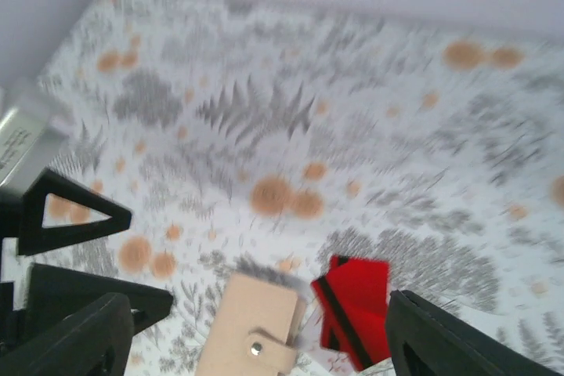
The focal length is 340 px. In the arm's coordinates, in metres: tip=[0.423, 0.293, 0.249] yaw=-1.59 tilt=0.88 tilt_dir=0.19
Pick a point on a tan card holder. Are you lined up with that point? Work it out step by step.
Tan card holder: at (247, 348)
Going straight down, the gripper lands at: (330, 329)
Offset right in the picture ≈ -0.075 m
Offset up in the picture ≈ -0.017 m
Picture right, in the arm's axes = (cos(yaw), sin(yaw)) = (cos(-1.59), sin(-1.59)) = (-0.019, -1.000)
Picture up, in the arm's axes = (-sin(yaw), cos(yaw)) = (1.000, -0.019)
Move = offset right × picture right + offset up × picture up = -0.075 × (-0.019, -1.000) + (-0.017) × (1.000, -0.019) = (-0.016, 0.075) m
Goal = tip + move = (0.423, 0.293) + (-0.016, 0.075) = (0.407, 0.368) m
Length of the move = √((-0.016)² + 0.075²) = 0.077 m
Lined up (within 0.02 m)? 0.077 ≥ 0.02, so no
